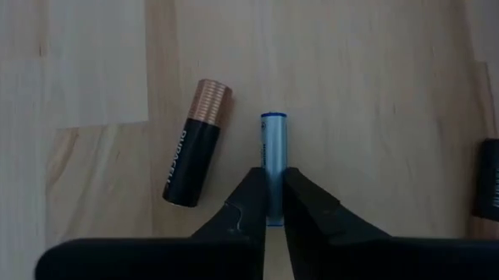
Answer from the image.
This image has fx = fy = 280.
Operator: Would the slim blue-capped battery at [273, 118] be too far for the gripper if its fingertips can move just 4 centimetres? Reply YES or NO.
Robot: NO
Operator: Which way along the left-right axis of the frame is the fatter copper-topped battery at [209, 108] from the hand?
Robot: left
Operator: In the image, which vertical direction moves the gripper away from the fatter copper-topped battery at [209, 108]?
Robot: down
